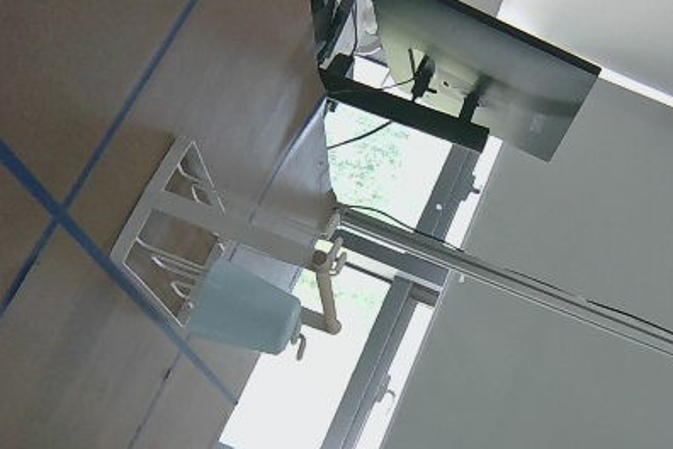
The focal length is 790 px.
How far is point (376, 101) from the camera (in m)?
1.234
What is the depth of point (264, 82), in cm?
87.5
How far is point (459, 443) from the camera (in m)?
2.500
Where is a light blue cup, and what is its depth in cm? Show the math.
Pixel: (243, 312)
Edges: (200, 291), (291, 337)
Size in pixels = √((291 - 200)² + (337 - 291)²) = 102 px
Actual size ≈ 9.1 cm
Distance = focal length × actual size / size in pixels = 790 × 9.1 / 102 = 70.5 cm
